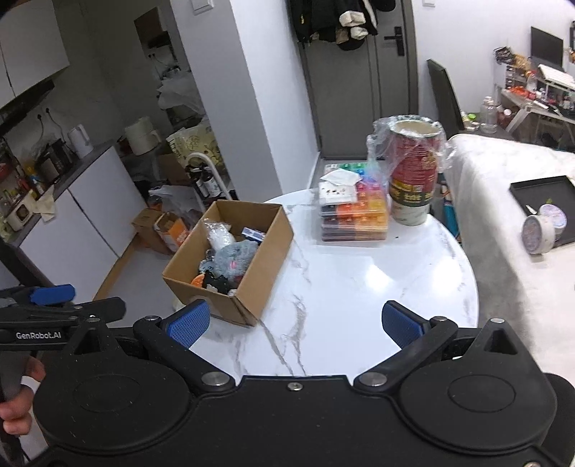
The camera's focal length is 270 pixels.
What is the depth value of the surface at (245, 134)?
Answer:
approx. 109.5 cm
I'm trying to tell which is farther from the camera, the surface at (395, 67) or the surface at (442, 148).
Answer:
the surface at (395, 67)
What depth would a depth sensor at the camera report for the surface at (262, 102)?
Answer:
approx. 102.5 cm
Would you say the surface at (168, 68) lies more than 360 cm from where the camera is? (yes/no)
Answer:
no
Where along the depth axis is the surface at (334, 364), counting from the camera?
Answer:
approx. 35.9 cm
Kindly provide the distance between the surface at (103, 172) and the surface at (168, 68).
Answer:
approx. 168.3 cm
